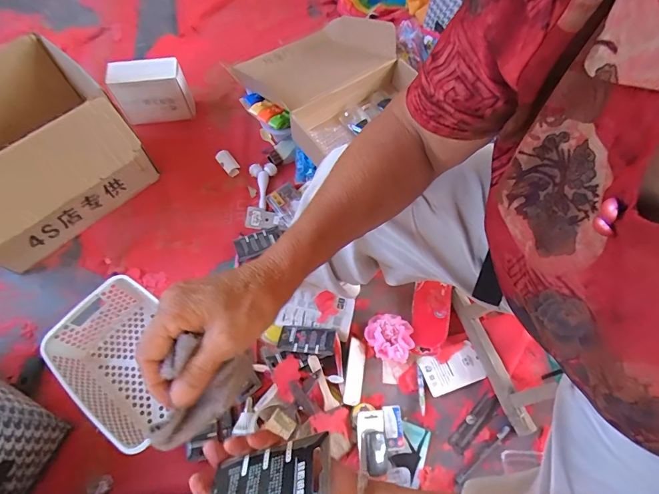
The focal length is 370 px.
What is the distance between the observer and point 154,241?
866 mm

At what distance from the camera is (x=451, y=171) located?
0.37 m

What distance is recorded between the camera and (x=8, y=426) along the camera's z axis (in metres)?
0.56

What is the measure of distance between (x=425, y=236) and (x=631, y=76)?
25.3 cm

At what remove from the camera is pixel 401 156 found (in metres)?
0.33

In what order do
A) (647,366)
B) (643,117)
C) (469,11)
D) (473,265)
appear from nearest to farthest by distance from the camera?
(643,117)
(647,366)
(469,11)
(473,265)

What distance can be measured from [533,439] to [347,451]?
340mm

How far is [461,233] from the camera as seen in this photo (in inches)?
15.63

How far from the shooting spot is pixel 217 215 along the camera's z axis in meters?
0.92

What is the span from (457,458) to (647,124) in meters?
0.66

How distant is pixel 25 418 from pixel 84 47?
115.9cm

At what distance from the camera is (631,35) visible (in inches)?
6.03

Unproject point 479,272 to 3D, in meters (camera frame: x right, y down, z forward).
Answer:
(0.166, 0.028, 0.410)

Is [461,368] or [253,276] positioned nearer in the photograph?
[253,276]

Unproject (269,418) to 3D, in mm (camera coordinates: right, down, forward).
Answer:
(-106, 302, 651)

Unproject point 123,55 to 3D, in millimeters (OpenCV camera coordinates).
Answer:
(-750, -697, 1347)

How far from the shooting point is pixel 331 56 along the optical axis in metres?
1.03

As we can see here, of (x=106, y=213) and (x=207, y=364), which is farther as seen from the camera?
(x=106, y=213)

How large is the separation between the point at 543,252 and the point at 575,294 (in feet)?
0.11

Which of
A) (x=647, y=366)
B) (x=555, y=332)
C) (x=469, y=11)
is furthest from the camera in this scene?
(x=555, y=332)

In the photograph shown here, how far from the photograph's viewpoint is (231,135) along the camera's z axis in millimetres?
989

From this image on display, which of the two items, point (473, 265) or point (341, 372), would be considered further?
point (341, 372)

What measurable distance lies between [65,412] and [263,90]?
33.93 inches
